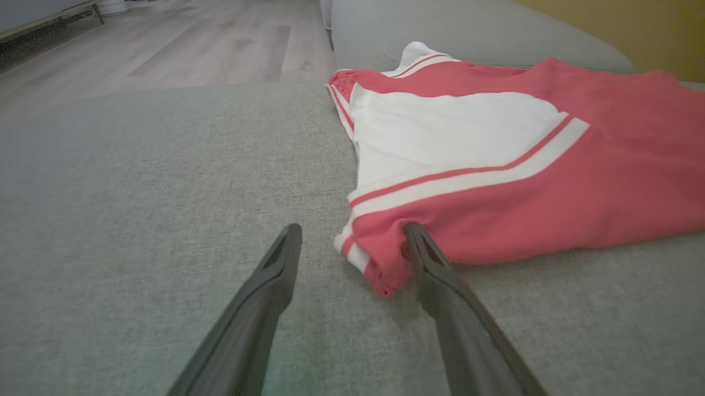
Operator: How far from the camera would you say the point at (289, 144) is? Give it in centimeters.
Robot: 17.4 cm.
Operator: How distant is the point at (255, 306) from the point at (289, 144)? Give it in centimeters.
Robot: 12.7 cm.
Operator: Camera distance of the point at (547, 191)? Give it in centimeters.
Robot: 12.9 cm.
Operator: What is the true 3D distance from the point at (547, 191) to the point at (151, 263)? Give it in centimeters.
Robot: 18.5 cm.
Operator: Distance of the point at (571, 181) from the lens? Give it in centimeters.
Robot: 13.2 cm.
